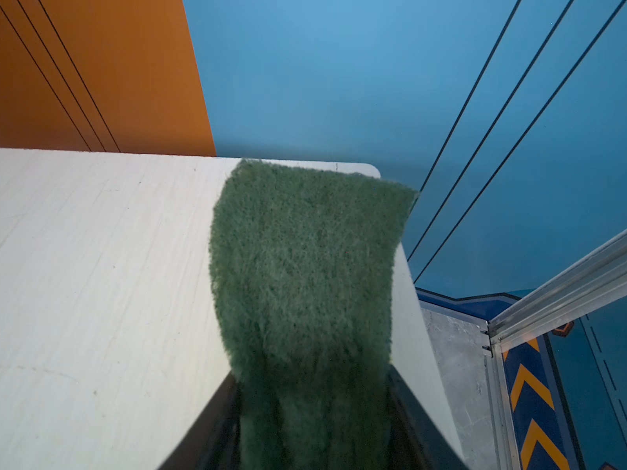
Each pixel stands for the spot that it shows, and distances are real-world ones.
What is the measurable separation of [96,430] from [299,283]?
0.103 metres

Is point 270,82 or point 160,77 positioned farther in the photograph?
point 160,77

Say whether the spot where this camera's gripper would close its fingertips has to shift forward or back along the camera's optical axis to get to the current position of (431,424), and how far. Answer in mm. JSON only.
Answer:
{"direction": "back", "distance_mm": 28}

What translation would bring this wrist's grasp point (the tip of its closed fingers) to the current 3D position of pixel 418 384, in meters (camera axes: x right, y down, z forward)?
(0.049, 0.019, 0.030)

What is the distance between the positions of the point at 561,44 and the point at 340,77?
0.201 metres

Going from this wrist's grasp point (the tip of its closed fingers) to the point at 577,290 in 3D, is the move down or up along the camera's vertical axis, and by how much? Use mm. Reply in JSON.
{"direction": "down", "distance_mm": 28}

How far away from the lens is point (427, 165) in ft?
1.123

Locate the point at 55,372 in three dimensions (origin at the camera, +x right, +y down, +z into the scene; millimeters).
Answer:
(-113, 56, 119)

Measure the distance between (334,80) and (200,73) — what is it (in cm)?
17.4

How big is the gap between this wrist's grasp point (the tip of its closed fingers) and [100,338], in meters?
0.106

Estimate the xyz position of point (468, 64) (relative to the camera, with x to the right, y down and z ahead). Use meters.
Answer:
(0.152, -0.158, 0.252)

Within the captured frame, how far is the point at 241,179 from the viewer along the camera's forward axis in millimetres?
94

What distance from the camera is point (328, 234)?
9.0 cm

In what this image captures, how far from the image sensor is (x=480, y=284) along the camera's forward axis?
485 mm

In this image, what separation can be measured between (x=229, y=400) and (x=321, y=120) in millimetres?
319

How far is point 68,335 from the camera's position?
0.128 metres

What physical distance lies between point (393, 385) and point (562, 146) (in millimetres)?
347

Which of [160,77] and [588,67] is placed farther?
[160,77]

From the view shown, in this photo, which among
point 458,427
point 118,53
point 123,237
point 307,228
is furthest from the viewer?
point 458,427

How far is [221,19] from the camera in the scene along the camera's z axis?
0.281 meters

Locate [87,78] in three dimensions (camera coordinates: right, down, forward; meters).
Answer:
(-0.334, -0.217, 0.390)

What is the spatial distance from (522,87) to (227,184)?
1.021ft

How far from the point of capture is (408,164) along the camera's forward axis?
1.142 ft

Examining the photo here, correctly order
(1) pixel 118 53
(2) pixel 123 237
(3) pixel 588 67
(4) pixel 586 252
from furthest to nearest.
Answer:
(4) pixel 586 252
(1) pixel 118 53
(3) pixel 588 67
(2) pixel 123 237

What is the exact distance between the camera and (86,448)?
0.345 feet

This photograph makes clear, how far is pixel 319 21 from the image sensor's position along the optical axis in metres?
0.259

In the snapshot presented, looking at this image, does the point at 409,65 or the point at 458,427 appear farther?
the point at 458,427
